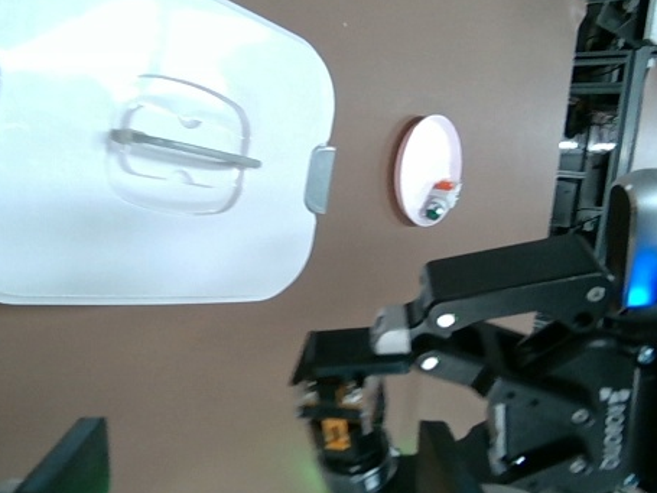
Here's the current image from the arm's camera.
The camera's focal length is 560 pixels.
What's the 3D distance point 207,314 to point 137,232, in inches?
They're about 10.6 in apart.
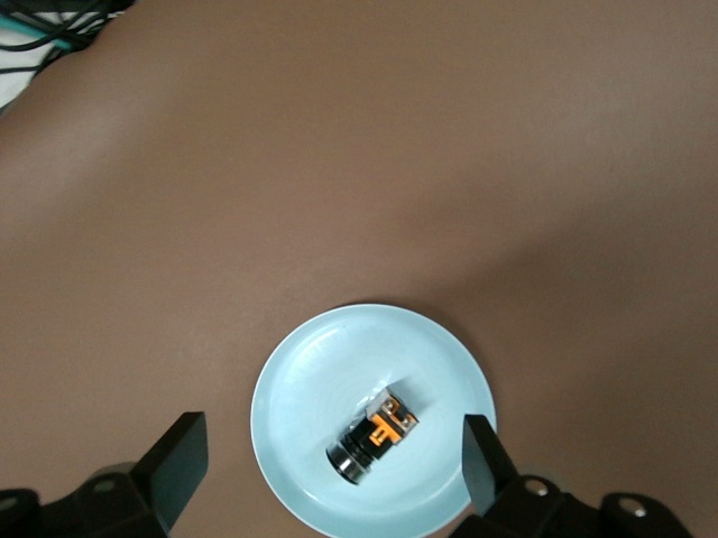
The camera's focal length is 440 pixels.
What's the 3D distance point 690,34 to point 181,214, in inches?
They're about 16.1 in apart.
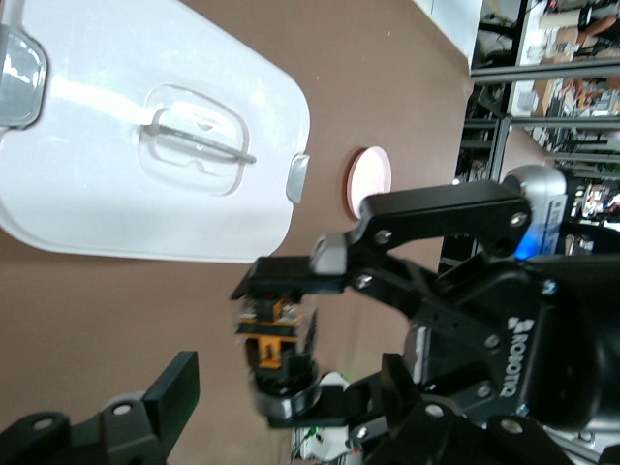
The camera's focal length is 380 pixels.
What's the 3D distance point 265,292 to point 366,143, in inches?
They're about 29.7 in apart.
